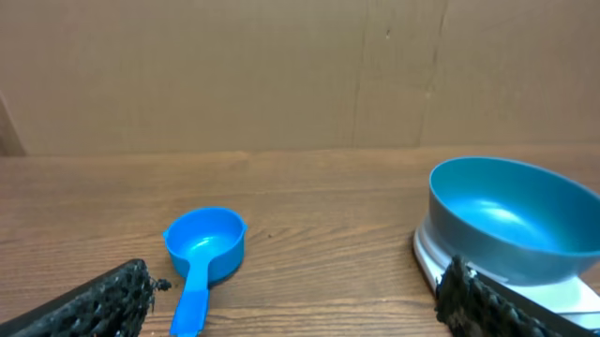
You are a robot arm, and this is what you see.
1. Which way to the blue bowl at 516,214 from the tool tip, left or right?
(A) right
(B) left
(A) right
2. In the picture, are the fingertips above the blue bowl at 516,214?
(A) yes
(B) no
(B) no
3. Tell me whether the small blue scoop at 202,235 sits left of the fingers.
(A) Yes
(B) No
(A) Yes
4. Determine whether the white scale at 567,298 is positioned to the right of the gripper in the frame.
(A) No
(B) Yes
(B) Yes
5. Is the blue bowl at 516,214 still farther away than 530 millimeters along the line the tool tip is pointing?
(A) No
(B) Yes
(A) No
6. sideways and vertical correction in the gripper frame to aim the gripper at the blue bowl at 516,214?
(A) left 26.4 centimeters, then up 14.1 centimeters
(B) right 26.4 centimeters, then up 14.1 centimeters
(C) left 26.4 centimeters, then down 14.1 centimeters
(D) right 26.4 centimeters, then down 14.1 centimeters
(D) right 26.4 centimeters, then down 14.1 centimeters
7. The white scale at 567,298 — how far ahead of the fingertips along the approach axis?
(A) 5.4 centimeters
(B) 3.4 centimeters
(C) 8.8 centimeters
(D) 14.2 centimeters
(D) 14.2 centimeters
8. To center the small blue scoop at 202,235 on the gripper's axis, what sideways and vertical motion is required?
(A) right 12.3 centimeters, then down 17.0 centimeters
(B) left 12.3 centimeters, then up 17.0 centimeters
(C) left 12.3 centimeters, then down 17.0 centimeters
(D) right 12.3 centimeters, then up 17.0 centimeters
(C) left 12.3 centimeters, then down 17.0 centimeters
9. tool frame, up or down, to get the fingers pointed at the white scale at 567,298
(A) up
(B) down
(B) down
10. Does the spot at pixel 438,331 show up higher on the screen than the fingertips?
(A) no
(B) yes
(A) no
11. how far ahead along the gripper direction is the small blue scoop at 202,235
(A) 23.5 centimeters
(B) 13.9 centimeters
(A) 23.5 centimeters
